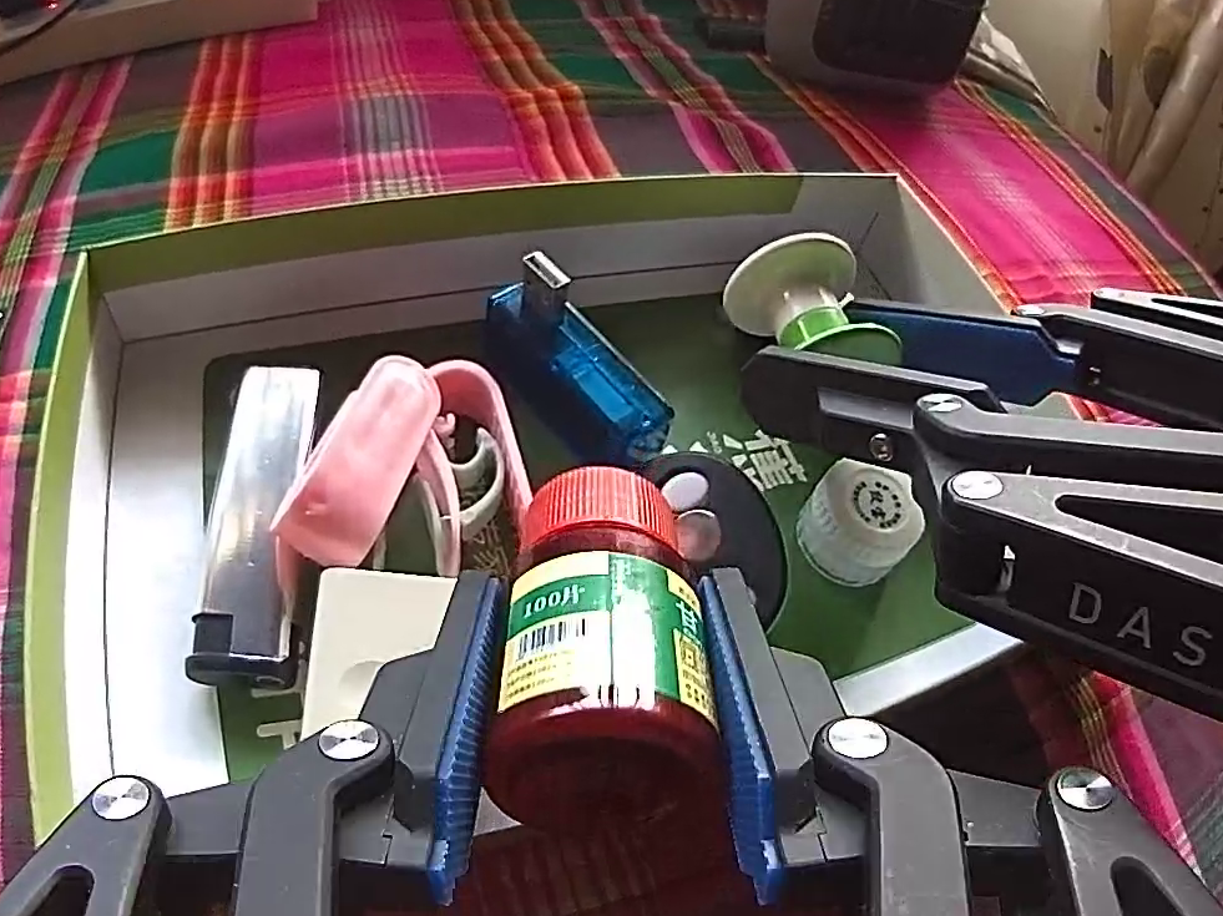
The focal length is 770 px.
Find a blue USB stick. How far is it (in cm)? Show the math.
Pixel: (577, 369)
Opposite edges: (529, 404), (610, 341)
Size in the image = √((610 − 529)² + (404 − 341)²) = 103 px
Real size ≈ 2.5 cm
Depth = focal length × real size ÷ size in the image = 770 × 2.5 ÷ 103 = 18.7 cm
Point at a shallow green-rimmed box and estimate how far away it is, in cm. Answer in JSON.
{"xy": [64, 446], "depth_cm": 13.4}
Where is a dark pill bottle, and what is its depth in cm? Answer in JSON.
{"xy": [601, 656], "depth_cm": 9.2}
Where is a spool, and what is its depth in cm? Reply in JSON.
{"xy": [800, 302], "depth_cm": 16.8}
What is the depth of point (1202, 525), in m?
0.07
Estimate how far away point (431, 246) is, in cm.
19.5
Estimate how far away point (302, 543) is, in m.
0.14
